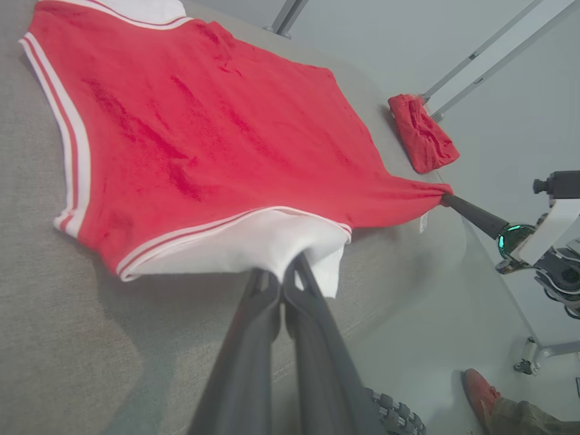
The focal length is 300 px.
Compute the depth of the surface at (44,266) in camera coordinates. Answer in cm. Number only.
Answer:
16.6
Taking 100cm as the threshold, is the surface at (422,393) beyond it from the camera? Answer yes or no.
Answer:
no
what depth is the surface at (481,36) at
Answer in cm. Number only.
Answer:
122.1
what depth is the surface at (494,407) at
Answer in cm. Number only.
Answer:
82.5
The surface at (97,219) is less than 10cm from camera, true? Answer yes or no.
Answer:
no
